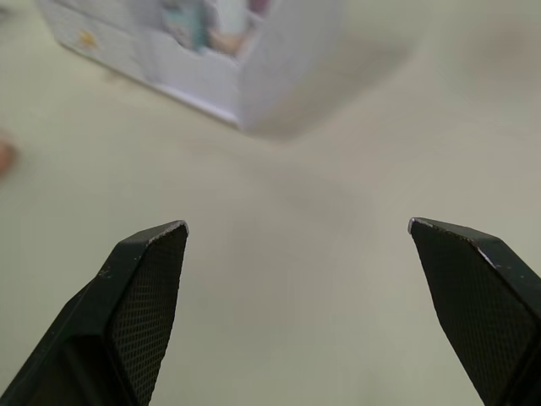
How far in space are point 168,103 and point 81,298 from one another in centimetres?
30.1

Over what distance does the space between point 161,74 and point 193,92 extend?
42 mm

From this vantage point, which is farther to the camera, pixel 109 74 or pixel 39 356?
pixel 109 74

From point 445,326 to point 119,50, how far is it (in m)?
0.354

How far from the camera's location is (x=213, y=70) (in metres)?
0.278

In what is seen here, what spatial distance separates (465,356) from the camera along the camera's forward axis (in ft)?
0.246

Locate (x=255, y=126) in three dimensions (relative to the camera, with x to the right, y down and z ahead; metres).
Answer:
(-0.013, -0.066, 0.308)

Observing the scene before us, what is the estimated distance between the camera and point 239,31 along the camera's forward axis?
10.07 inches

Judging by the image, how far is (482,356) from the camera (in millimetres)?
69

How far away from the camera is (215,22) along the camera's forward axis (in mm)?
261

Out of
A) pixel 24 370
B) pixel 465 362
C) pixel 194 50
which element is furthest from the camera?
pixel 194 50

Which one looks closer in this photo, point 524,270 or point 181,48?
point 524,270

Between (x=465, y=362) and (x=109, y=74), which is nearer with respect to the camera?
(x=465, y=362)

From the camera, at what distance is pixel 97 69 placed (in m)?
0.366

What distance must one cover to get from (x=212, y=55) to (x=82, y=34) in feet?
0.576

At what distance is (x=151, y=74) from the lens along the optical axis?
13.02 inches

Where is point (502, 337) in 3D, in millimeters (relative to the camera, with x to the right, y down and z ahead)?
(44, 26, 63)

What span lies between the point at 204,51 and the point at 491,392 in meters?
0.275

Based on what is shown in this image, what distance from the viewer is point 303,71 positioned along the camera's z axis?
0.343m

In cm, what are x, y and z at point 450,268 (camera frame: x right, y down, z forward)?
(4.4, 1.7, 8.0)

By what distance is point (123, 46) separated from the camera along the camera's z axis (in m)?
0.317

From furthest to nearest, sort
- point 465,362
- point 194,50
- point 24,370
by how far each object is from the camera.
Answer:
1. point 194,50
2. point 465,362
3. point 24,370
